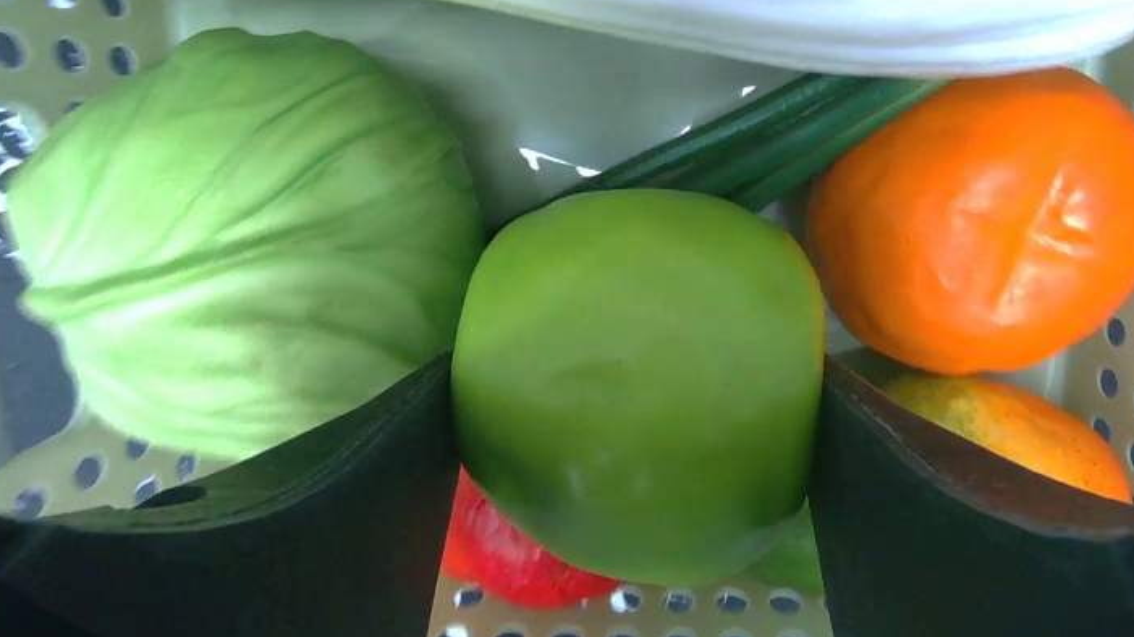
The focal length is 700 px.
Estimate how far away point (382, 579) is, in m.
0.090
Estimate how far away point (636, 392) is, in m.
0.109
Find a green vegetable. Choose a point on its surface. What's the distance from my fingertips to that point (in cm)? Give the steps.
Where the fingertips would meet: at (632, 364), depth ≈ 14.9 cm
Green vegetable: at (243, 210), depth ≈ 13.0 cm
Forward = object depth − fingertip depth = 13.0 − 14.9 = -1.9 cm
Right of the fingertips ≈ -7.2 cm
Down from the fingertips ≈ -3.1 cm
Distance = √(forward² + right² + down²) = √((-1.9)² + (-7.2)² + (-3.1)²) = 8.1 cm
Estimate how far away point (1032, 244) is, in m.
0.153
